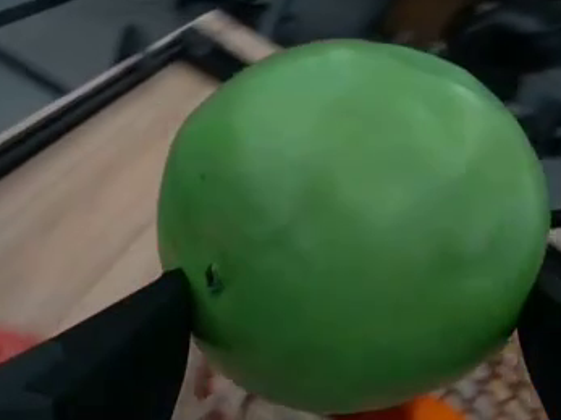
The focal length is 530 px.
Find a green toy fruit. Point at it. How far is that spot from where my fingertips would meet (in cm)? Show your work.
Where the fingertips would meet: pixel (362, 300), depth: about 11.0 cm
Green toy fruit: pixel (354, 194), depth: about 8.5 cm
Forward = object depth - fingertip depth = 8.5 - 11.0 = -2.5 cm
Right of the fingertips: about -0.4 cm
Down from the fingertips: about -2.1 cm
Straight-line distance = sqrt(forward^2 + right^2 + down^2) = sqrt((-2.5)^2 + (-0.4)^2 + (-2.1)^2) = 3.3 cm
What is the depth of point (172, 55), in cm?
74.5
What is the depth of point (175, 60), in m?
0.751
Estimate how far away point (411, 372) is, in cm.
9.3
